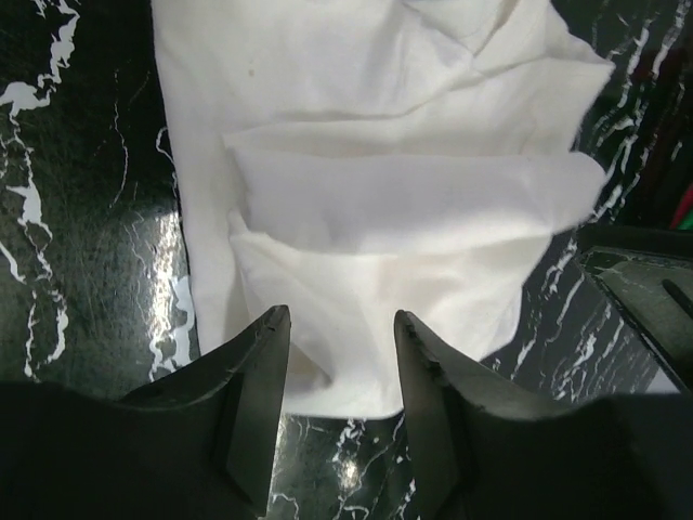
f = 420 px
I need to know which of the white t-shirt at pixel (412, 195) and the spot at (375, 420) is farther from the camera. spot at (375, 420)
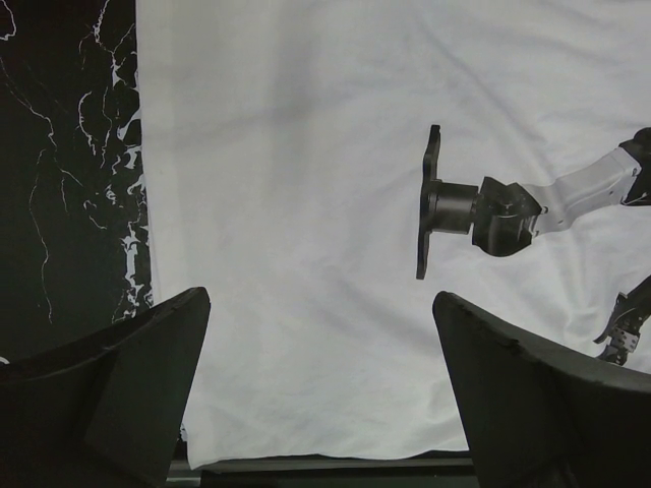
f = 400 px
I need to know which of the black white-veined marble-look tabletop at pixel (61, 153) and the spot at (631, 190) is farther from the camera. spot at (631, 190)
